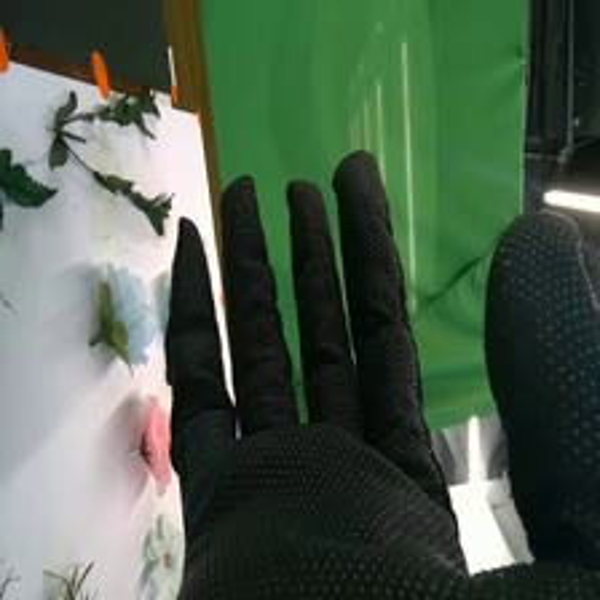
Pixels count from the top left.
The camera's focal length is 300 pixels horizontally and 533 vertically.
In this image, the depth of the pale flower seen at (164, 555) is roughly 10.7 in.
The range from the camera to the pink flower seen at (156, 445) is 9.8 in.
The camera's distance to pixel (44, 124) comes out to 7.5 in.
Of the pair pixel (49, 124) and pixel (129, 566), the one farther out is pixel (129, 566).
